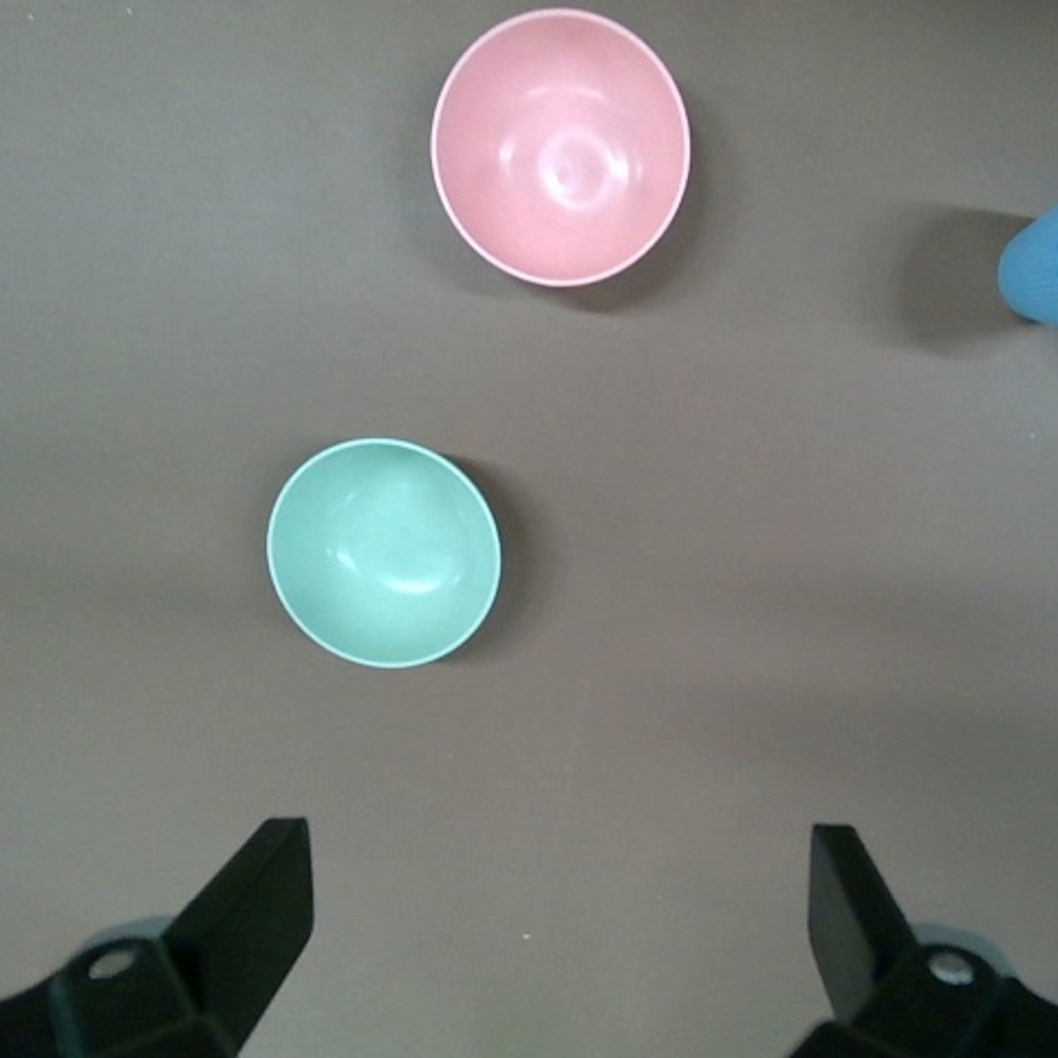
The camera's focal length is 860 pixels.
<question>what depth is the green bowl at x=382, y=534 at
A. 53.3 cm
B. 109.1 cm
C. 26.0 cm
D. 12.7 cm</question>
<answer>A</answer>
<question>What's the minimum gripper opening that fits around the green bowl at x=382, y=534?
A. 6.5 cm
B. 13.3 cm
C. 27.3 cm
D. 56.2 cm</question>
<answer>B</answer>
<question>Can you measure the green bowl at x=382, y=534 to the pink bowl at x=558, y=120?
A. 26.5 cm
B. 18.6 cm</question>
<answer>A</answer>
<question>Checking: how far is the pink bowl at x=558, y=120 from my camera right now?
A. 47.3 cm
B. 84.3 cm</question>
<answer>A</answer>
